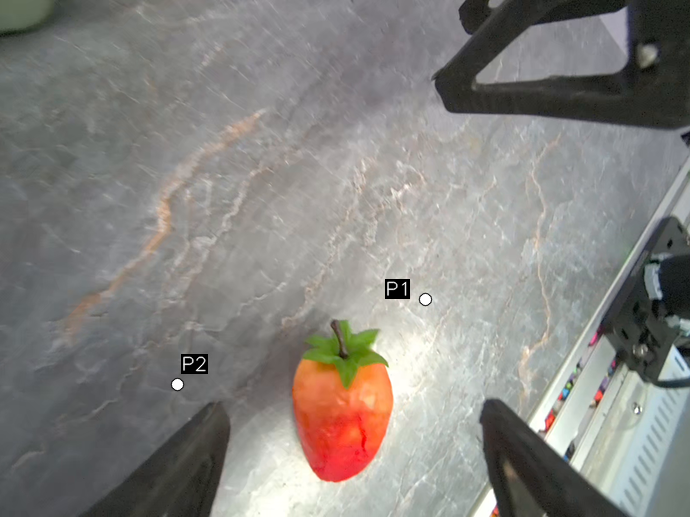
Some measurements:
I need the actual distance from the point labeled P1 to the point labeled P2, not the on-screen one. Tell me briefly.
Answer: Best guess: 17.0 cm.
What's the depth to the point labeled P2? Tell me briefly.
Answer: 16.5 cm.
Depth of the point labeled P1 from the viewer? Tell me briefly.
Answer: The camera is 22.3 cm from the point labeled P1.
